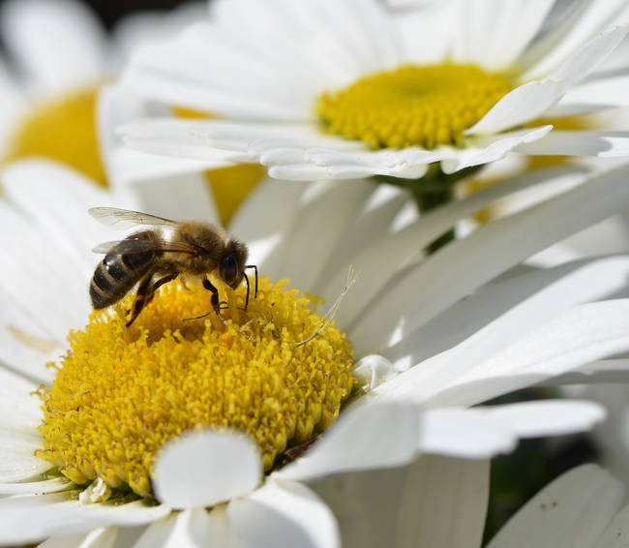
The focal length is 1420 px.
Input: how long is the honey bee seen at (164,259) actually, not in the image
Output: about 13mm
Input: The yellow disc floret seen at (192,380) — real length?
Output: about 23mm
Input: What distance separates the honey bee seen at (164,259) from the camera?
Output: about 110mm
